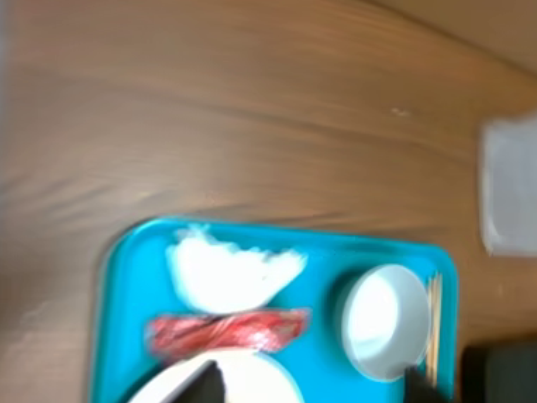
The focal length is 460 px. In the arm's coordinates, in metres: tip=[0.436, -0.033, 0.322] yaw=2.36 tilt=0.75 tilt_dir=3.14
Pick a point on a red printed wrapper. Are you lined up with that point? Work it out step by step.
Red printed wrapper: at (182, 336)
Where the gripper would land, going straight down: (85, 274)
Offset right in the image ≈ 0.075 m
Offset up in the image ≈ -0.053 m
Image right, in the arm's axes = (cos(yaw), sin(yaw)) = (cos(2.36), sin(2.36)) = (-0.710, 0.704)
Image up, in the arm's axes = (-sin(yaw), cos(yaw)) = (-0.704, -0.710)
Move = offset right * image right + offset up * image up = 0.075 * (-0.710, 0.704) + (-0.053) * (-0.704, -0.710) = (-0.016, 0.090) m
Target = tip + move = (0.436, -0.033) + (-0.016, 0.090) = (0.420, 0.057) m
Length of the move = sqrt((-0.016)^2 + 0.090^2) = 0.091 m
Lined up (within 0.02 m)? 0.091 >= 0.02, so no
